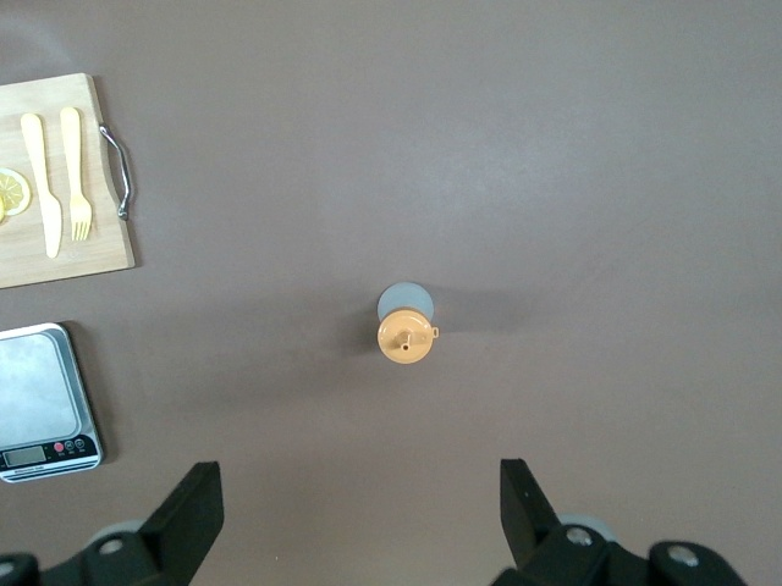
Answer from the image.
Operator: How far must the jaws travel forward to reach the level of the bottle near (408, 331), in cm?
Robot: I'd say 28.6 cm.
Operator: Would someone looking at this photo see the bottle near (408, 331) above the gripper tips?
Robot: Yes.
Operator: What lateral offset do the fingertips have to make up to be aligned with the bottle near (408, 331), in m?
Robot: 0.028 m to the right.
